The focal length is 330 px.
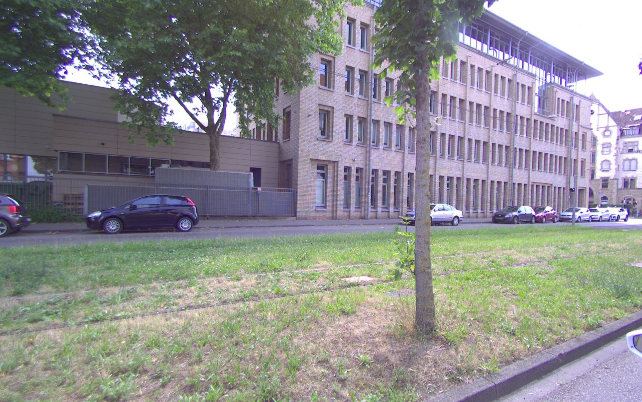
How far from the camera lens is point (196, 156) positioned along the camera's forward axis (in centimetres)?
2093

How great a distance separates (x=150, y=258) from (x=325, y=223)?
12.1m

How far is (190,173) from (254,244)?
10532mm

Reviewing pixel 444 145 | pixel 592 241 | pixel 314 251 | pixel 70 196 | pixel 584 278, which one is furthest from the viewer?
pixel 444 145

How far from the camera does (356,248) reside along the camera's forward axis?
8974mm

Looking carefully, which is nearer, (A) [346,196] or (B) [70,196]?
(B) [70,196]

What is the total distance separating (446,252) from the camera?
9.10 meters

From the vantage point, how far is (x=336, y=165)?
22816 mm

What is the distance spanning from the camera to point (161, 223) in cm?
1309

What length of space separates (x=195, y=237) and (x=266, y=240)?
2.16m

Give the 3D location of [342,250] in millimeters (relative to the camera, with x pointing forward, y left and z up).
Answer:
(8425, -493, -1151)

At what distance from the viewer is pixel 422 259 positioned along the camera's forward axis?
788cm

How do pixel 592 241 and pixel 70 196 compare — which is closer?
pixel 592 241

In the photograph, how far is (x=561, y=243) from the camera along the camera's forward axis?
38.0ft

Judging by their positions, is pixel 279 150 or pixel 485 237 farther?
pixel 279 150

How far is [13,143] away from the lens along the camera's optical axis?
19.7 metres

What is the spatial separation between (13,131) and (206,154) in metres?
11.1

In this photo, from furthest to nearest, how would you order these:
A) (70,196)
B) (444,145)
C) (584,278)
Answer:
(444,145) > (70,196) > (584,278)

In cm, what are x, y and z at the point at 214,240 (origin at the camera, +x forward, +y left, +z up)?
(989, 327, -105)

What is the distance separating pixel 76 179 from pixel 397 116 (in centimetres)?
2016

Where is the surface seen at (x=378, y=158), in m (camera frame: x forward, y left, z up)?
(24.85, -4.16, 3.22)

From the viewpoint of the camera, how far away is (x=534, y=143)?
1433 inches

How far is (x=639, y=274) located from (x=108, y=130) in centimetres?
2229
